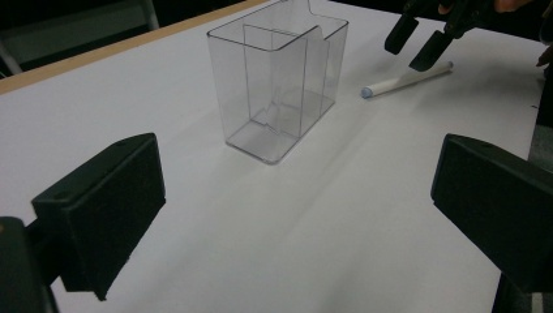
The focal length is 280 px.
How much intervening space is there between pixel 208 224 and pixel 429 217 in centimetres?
16.3

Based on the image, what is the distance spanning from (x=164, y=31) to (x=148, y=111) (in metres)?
0.306

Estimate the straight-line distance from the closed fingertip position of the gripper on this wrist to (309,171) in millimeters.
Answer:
135

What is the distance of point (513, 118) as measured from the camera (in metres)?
0.297

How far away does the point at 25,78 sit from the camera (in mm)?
411

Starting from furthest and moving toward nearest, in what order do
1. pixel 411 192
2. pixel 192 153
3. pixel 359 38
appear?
pixel 359 38
pixel 192 153
pixel 411 192

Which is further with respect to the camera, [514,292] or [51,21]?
[51,21]

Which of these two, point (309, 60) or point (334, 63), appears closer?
point (309, 60)

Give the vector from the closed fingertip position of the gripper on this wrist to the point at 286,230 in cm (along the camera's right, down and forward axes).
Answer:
(-0.3, 5.0, 9.0)

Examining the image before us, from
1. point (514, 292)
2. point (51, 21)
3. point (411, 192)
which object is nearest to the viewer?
point (514, 292)

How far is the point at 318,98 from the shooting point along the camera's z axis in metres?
0.273

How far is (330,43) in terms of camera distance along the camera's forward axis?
24.6cm

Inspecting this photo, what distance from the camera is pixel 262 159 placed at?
255 mm

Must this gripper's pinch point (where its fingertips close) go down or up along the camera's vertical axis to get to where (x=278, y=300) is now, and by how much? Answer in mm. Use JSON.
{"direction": "down", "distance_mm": 83}

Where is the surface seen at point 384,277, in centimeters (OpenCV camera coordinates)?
(6.7, 7.5, 17.6)

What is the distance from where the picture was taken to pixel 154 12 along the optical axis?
1730mm

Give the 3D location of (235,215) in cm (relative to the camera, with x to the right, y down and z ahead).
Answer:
(-3.1, 4.4, 21.2)

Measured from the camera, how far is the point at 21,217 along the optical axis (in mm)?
211

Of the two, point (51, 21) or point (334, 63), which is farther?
point (51, 21)

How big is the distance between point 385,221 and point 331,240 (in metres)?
0.044

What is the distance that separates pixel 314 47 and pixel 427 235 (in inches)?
6.39

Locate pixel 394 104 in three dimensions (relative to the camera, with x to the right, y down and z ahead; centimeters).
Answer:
(13.3, -5.8, 31.8)

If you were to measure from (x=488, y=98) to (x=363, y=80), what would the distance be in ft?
0.468

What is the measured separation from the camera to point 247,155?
260 mm

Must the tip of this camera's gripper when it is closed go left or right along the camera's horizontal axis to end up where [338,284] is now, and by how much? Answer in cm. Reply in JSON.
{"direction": "right", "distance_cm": 2.8}

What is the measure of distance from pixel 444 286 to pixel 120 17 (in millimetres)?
2002

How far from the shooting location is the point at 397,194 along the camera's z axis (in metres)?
0.223
